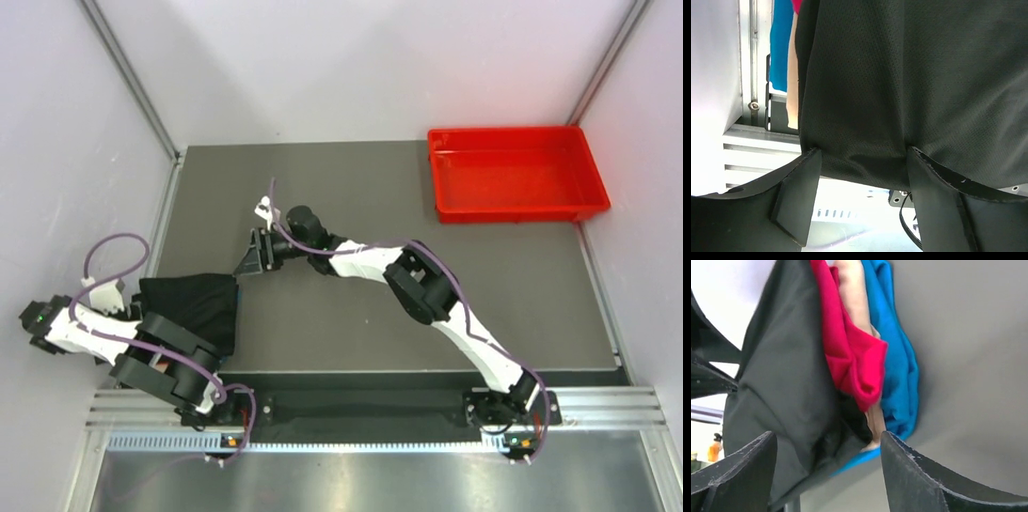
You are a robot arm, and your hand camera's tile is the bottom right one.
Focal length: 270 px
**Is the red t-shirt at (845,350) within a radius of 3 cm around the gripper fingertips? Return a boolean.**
False

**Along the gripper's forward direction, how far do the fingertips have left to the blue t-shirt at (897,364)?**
Around 7.6 cm

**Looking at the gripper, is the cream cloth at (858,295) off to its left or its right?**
Right

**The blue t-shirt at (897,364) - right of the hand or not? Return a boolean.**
True

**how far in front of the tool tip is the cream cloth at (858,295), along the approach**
Around 15.2 cm

